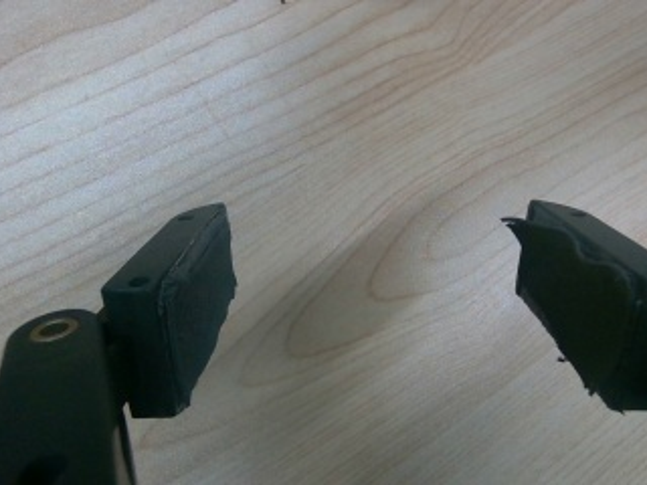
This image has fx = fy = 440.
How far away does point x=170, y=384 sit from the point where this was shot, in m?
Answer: About 0.074 metres.
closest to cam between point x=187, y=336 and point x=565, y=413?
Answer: Point x=187, y=336.
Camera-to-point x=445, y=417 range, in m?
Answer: About 0.133 metres.
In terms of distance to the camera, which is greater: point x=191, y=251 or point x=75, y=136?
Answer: Point x=75, y=136.
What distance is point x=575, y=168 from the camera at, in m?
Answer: About 0.146 metres.
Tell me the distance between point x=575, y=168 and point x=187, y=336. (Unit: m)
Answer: About 0.136 metres.
